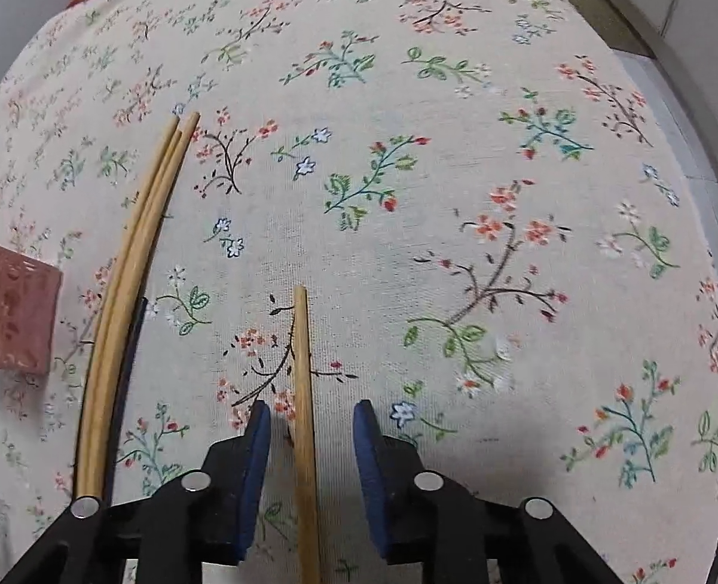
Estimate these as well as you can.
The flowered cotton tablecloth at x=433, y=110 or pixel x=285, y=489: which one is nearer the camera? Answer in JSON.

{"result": "pixel x=285, y=489"}

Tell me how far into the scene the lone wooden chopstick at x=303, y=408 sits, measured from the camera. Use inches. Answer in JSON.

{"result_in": 4.9}

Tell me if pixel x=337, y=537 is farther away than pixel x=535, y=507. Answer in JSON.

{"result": true}

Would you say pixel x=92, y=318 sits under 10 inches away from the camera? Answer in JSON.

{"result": true}

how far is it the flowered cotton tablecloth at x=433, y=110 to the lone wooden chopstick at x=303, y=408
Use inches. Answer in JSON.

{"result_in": 5.3}

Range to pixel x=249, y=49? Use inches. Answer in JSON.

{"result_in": 7.2}

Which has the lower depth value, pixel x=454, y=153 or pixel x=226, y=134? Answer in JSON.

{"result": "pixel x=454, y=153"}

